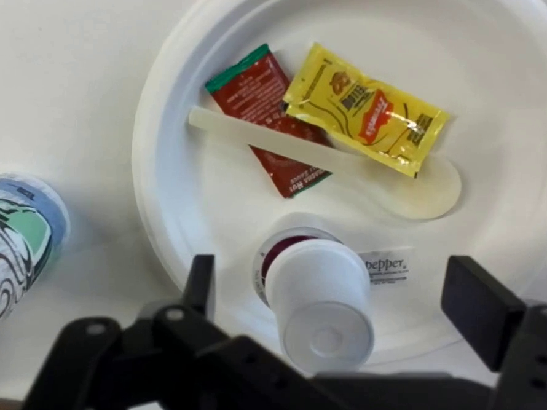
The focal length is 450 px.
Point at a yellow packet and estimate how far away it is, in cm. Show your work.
Location: (373, 115)
Edges: (296, 75), (431, 147)
Span in the image = sqrt((431 - 296)^2 + (147 - 75)^2) = 153 px
Actual span ≈ 7.8 cm
Distance from the camera = focal length * actual span / span in the image = 450 * 7.8 / 153 = 22.9 cm
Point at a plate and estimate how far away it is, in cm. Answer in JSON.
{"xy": [477, 54], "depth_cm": 21.8}
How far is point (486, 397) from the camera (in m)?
0.09
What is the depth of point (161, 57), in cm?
21.9
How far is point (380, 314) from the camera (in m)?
0.27
